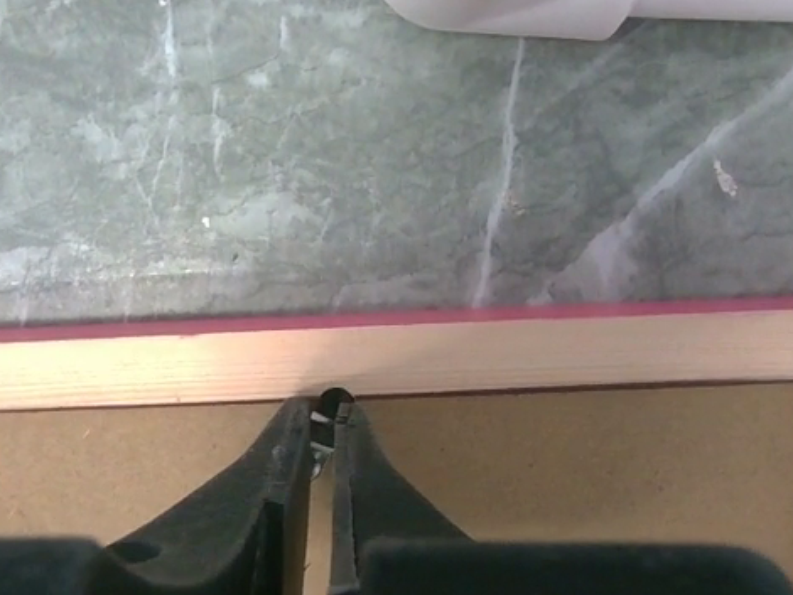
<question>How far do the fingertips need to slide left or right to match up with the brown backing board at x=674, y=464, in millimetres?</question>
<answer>right 77 mm</answer>
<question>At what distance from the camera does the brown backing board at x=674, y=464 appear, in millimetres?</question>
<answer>162 mm</answer>
